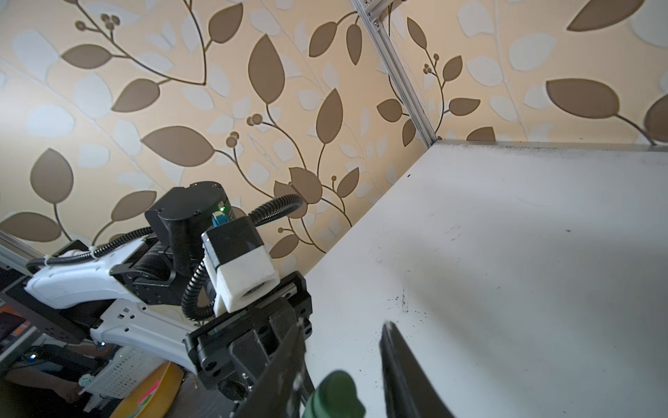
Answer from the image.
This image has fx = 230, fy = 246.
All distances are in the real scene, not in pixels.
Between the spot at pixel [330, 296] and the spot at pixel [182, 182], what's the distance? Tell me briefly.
roughly 48.3 centimetres
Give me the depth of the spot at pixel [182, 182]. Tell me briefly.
Somewhere near 62.0 centimetres.
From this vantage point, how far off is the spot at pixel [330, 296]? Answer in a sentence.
The camera is 58.7 centimetres from the spot at pixel [330, 296].
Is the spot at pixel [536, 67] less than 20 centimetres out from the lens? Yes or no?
no
